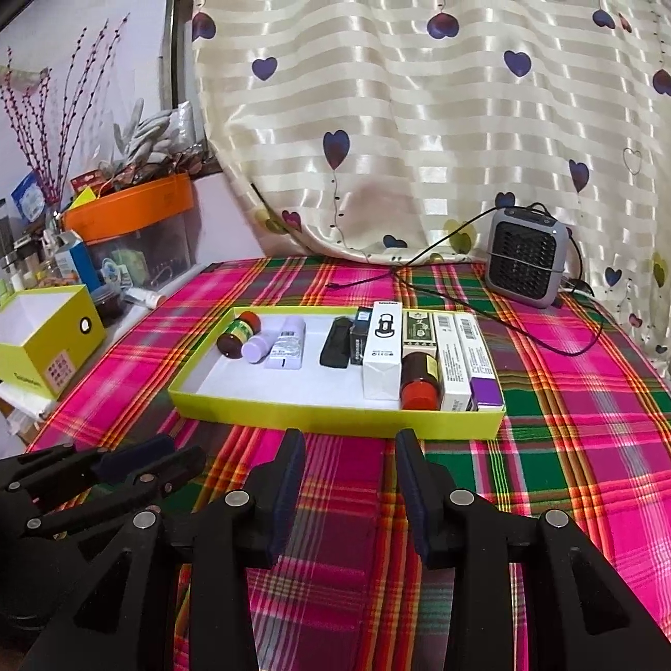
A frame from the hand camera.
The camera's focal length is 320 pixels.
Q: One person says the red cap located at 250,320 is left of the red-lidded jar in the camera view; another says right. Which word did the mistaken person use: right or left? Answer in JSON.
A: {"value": "right"}
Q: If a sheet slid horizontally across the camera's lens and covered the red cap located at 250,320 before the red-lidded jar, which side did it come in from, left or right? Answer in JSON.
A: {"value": "left"}
